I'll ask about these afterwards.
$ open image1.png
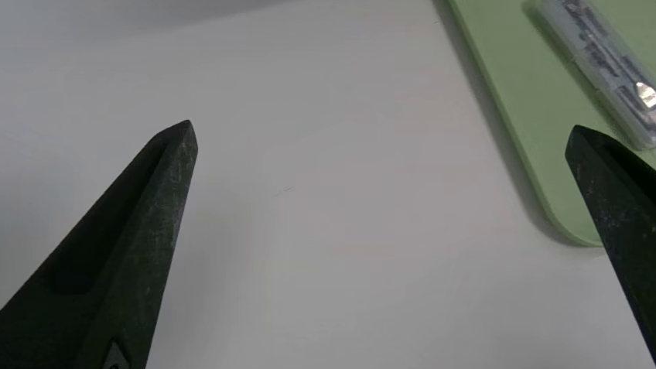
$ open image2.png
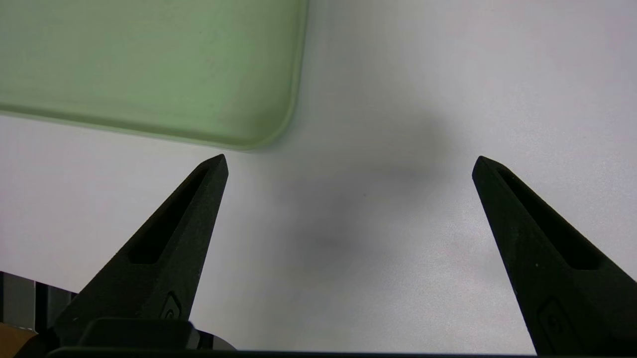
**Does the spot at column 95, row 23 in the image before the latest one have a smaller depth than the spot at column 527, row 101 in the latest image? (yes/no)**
No

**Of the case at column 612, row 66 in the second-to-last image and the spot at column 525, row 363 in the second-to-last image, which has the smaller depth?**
spot at column 525, row 363 in the second-to-last image

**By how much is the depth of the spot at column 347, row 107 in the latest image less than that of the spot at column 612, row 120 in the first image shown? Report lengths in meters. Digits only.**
0.129

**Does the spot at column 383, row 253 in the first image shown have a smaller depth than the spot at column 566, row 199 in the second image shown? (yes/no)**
No

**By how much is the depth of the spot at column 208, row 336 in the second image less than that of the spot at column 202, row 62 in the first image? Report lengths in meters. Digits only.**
0.080

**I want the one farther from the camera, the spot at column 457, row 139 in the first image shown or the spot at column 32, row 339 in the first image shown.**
spot at column 457, row 139 in the first image shown

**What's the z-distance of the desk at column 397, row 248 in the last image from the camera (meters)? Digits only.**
0.199

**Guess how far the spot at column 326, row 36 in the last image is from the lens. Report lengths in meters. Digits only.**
0.193

